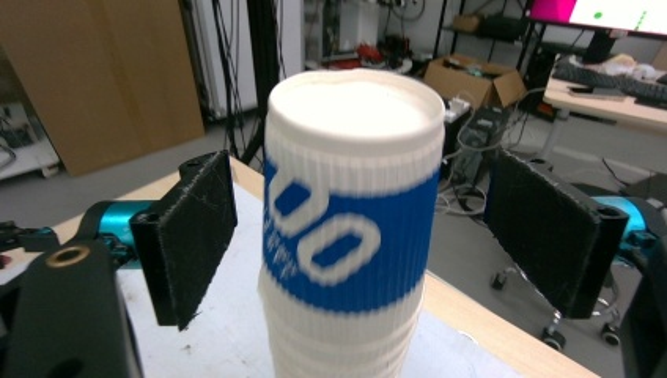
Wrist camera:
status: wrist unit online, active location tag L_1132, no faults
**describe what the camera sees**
A stack of white ribbed paper cups with a blue band stands between two open gripper fingers, with a cluttered lab behind it including a cardboard box, cables and a desk with a monitor.

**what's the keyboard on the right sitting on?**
a light wood desk

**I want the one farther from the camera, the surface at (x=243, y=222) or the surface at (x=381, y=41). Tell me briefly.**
The surface at (x=381, y=41), I'd say.

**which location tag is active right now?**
The active location tag is L_1132.

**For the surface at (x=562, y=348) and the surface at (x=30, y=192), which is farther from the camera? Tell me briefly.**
the surface at (x=30, y=192)

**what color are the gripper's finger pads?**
black

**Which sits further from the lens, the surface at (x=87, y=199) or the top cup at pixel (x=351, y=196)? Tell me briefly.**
the surface at (x=87, y=199)

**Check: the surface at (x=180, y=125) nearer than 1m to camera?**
No.

